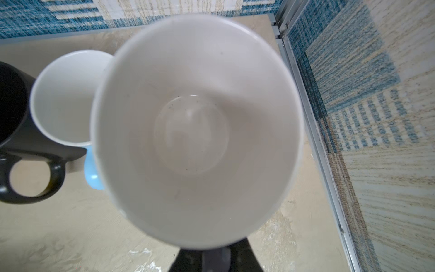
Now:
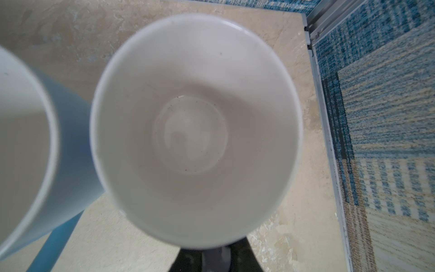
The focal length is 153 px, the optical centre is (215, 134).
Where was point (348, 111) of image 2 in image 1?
[317, 79]
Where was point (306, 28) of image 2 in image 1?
[275, 24]
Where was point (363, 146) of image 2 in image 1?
[330, 103]
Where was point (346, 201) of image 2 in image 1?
[329, 152]
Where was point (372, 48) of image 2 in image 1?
[322, 27]
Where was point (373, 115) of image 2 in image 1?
[332, 77]
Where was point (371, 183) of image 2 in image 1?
[341, 130]
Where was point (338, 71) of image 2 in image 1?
[306, 50]
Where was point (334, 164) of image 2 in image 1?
[315, 125]
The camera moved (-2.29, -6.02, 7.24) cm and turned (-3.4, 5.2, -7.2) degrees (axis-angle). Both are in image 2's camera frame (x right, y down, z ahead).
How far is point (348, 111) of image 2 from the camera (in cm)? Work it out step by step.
Match in image 1: (317, 79)
Lens distortion: small
Corrected for the turn = (317, 79) rotated by (3.4, -5.2, 7.2) degrees = (306, 84)
Parallax in x = 306 - 348 = -42 px
Pixels from centre = 306 - 215 = 91 px
Depth = (focal length * move right - pixels from centre * move ahead) / parallax = (153 * (-2.29) - 91 * 7.24) / (-42) = (-350.37 - 658.84) / (-42) = -1009.21 / (-42) = 24.0 cm
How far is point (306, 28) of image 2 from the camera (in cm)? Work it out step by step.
Match in image 1: (275, 24)
Lens distortion: small, but non-square pixels can throw off triangulation
Depth: about 25.6 cm
